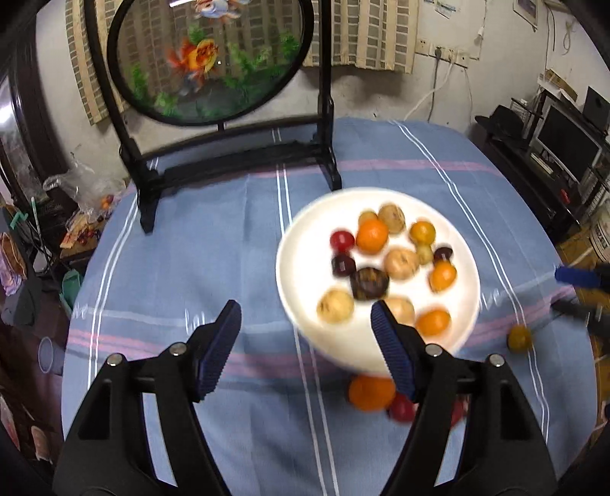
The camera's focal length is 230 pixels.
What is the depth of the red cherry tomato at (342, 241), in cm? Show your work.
Actual size ~ 3.1 cm
Edges: (329, 241), (354, 241)
Apparent size = 354 - 329 = 25 px
Distance from the camera = focal length * actual size / apparent size = 230 * 3.1 / 25 = 28.5 cm
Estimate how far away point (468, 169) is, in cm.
40.0
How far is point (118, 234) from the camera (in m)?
0.329
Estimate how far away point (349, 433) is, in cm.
17.3
